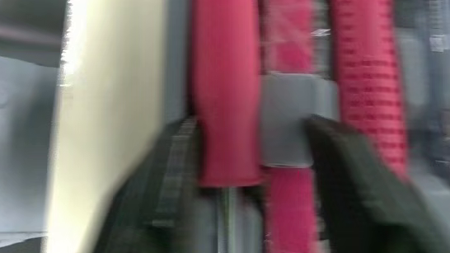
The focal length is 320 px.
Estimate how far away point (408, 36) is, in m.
0.11
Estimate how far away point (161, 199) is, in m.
0.06
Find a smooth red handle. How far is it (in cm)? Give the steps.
Pixel: (227, 65)
Edges: (192, 58), (259, 57)
Apparent size = √((259 − 192)² + (58 − 57)²) = 67 px
Actual size ≈ 2.2 cm
Distance from the camera = focal length × actual size ÷ apparent size = 320 × 2.2 ÷ 67 = 10.5 cm
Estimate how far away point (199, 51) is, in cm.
10.5
